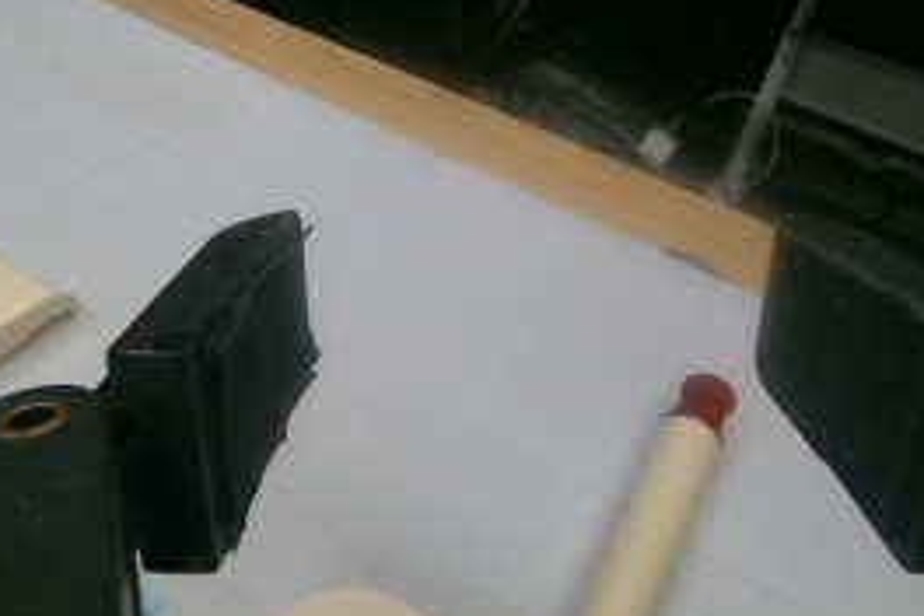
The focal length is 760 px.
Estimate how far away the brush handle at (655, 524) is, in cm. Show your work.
Physical size ~ 2.1 cm
Edge pixels: (623, 511), (684, 536)
Apparent size = sqrt((684 - 623)**2 + (536 - 511)**2) = 66 px
Distance = focal length * physical size / apparent size = 760 * 2.1 / 66 = 24.2 cm
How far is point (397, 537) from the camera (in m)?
0.253
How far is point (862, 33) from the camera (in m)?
1.461
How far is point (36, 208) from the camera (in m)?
0.356
